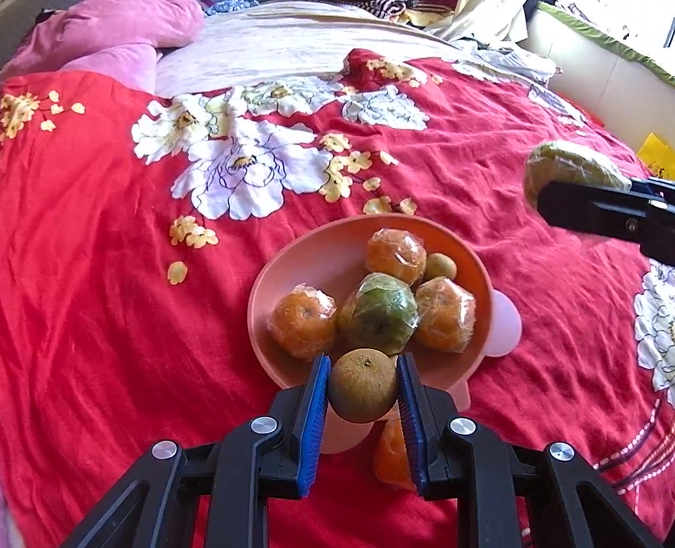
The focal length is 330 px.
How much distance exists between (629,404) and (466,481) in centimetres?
21.3

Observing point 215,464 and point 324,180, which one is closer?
point 215,464

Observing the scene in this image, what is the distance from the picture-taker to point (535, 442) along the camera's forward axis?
15.3 cm

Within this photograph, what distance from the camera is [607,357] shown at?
17.7 centimetres

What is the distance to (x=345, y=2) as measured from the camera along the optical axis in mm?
1169

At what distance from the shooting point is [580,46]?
1048 mm

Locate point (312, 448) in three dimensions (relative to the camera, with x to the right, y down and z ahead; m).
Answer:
(-0.007, 0.046, 0.078)

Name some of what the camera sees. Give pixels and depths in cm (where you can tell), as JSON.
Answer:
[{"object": "small brownish-green round fruit", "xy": [362, 384], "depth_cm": 10.2}, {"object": "round pink plastic bowl", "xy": [303, 371]}]

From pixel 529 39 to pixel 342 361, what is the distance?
2090mm

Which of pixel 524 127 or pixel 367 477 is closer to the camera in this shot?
pixel 367 477

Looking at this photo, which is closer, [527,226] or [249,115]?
[527,226]

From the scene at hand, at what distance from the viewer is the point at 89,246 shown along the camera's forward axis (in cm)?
23.1

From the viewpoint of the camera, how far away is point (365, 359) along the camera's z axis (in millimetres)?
109

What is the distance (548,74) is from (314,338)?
1.611m

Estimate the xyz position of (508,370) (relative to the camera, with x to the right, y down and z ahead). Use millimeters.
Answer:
(106, 60, 179)

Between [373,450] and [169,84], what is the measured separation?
25.97 inches

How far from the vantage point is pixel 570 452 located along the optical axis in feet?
0.182

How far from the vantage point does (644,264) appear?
217 millimetres
